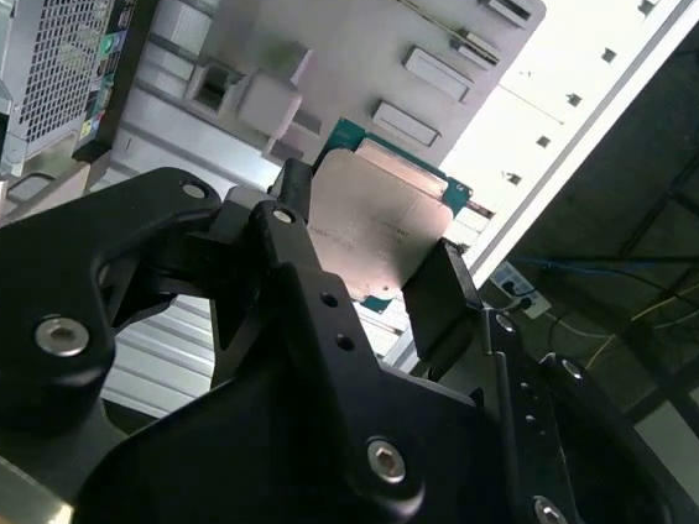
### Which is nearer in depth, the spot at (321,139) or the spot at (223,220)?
Pretty sure it's the spot at (223,220).

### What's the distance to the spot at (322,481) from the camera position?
Roughly 6.2 centimetres.

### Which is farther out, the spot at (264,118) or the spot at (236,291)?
The spot at (264,118) sits farther back.

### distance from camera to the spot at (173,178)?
Close to 10.2 centimetres.

